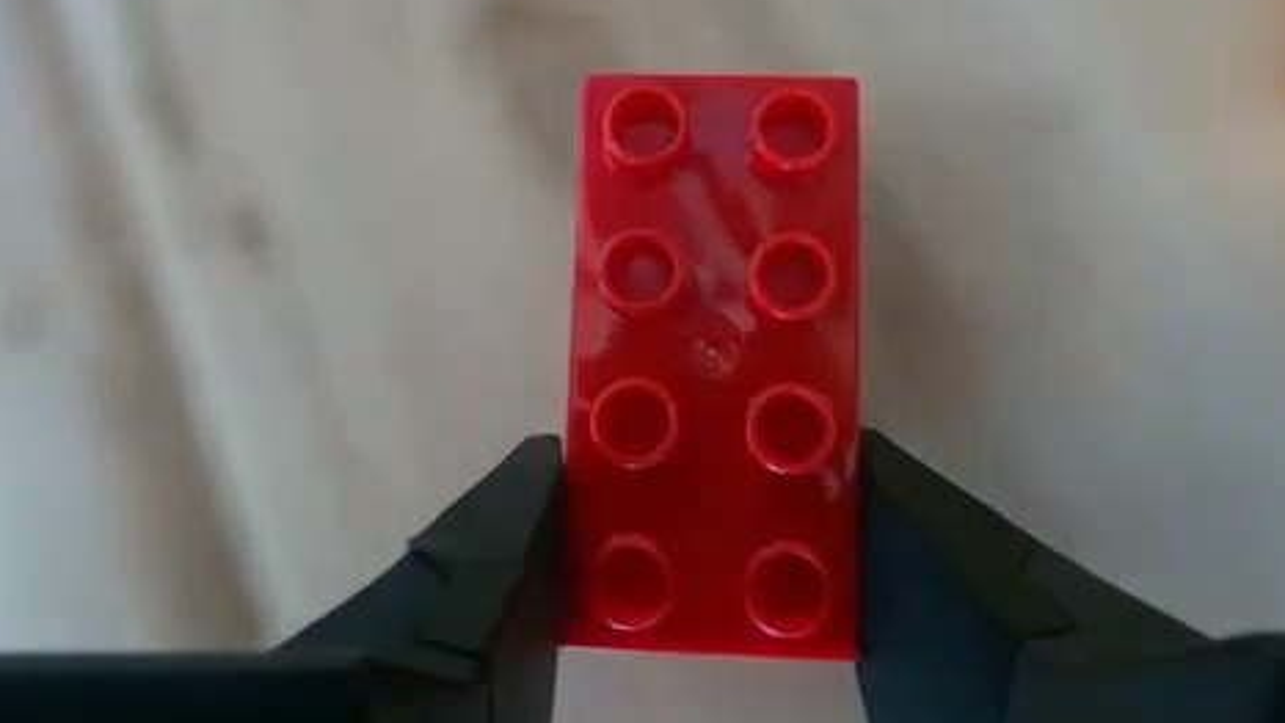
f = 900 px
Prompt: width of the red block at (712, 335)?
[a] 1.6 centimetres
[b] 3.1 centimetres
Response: b

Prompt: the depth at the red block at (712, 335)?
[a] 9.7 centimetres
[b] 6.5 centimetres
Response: a

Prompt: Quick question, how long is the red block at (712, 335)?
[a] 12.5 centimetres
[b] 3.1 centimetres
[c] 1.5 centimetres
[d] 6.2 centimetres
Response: d

